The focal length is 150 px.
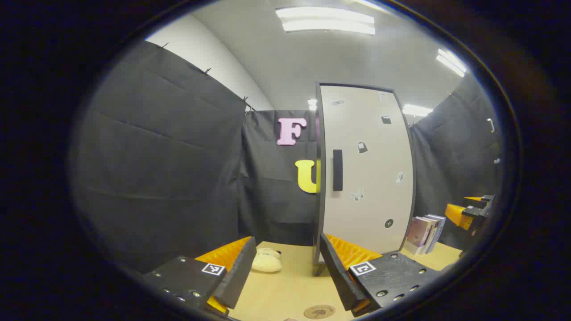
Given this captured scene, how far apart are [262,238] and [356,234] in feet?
2.94

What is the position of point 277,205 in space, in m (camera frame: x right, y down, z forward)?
(-0.057, 0.415, 1.139)

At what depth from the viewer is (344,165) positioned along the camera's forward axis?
0.51 m

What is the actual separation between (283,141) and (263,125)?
31.0cm

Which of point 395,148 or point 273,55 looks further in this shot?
point 273,55

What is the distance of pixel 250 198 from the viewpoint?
1.18 metres

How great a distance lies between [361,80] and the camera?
212.6cm

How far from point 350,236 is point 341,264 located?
0.49 metres

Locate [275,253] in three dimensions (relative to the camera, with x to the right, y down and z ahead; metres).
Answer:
(-0.044, 0.509, 0.560)

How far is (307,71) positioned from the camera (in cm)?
228.5

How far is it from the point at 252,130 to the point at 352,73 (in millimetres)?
2365

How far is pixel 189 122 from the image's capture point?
790 millimetres

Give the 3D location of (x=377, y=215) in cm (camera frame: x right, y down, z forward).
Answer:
(37.4, 24.3, 44.7)

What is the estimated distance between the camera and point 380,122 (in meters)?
0.51

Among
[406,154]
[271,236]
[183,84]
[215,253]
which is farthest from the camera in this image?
[271,236]

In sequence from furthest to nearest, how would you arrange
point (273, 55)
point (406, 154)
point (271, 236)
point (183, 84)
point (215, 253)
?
point (273, 55), point (271, 236), point (183, 84), point (406, 154), point (215, 253)

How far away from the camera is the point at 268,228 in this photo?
1.09 metres

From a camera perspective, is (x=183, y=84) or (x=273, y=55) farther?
(x=273, y=55)

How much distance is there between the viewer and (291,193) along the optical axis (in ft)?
3.83

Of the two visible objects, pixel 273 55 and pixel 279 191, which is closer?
pixel 279 191

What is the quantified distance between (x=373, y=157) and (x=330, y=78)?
2.74 m

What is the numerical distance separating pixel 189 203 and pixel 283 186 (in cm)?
76.3

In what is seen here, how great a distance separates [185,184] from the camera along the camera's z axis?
0.71 meters
